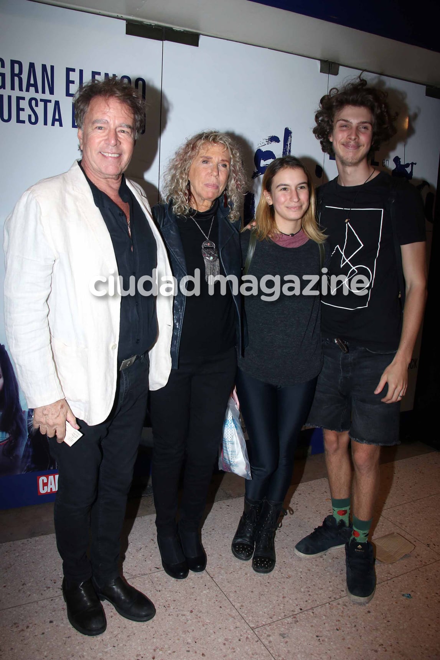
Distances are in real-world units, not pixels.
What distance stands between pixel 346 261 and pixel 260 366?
600 mm

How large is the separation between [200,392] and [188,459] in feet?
1.07

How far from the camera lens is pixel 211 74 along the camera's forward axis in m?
2.66

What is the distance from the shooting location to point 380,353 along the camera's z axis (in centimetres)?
205

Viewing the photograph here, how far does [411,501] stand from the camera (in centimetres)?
284

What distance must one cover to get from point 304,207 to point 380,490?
1.87 m

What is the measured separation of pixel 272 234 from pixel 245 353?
0.53 meters

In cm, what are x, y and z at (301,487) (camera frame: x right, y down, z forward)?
(50, 97, 296)

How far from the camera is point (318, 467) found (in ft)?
10.6

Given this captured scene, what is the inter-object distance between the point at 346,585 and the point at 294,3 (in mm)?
2604

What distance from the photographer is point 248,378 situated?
2.09 meters

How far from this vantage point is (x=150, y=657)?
1706 mm

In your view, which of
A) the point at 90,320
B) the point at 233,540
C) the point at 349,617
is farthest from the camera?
the point at 233,540

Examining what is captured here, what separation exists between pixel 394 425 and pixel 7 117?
2.29 metres

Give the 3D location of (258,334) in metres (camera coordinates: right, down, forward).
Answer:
(0.17, 0.02, 2.06)

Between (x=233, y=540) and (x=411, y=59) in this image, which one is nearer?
(x=233, y=540)

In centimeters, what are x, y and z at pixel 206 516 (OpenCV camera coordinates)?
(-7, 102, 262)

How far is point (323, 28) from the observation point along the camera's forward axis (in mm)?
2428

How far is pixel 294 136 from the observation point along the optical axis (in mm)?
3014

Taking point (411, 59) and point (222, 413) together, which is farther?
point (411, 59)

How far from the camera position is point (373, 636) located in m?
1.86

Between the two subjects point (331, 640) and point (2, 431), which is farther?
point (2, 431)

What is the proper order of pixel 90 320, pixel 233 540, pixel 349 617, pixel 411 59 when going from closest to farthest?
pixel 90 320 < pixel 349 617 < pixel 233 540 < pixel 411 59
